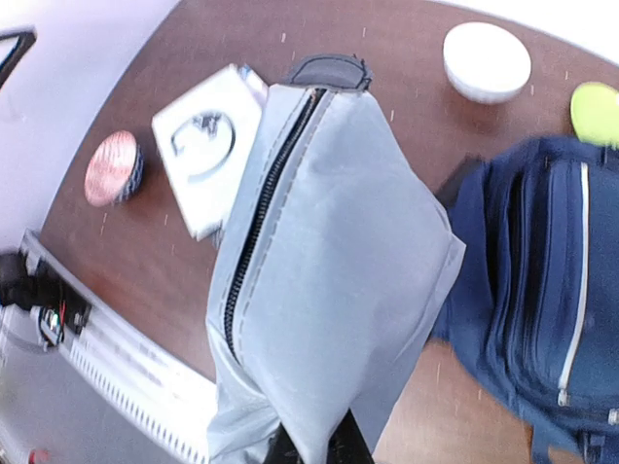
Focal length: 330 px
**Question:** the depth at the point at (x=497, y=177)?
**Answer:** That's 11.4 inches.

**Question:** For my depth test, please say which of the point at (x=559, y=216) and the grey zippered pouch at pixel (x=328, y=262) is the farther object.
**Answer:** The point at (x=559, y=216) is the more distant one.

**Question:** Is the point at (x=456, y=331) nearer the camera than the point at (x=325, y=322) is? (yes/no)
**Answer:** No.

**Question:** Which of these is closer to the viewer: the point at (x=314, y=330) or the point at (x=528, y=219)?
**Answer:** That would be the point at (x=314, y=330).

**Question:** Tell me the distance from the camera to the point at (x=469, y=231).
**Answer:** 11.0 inches or so.

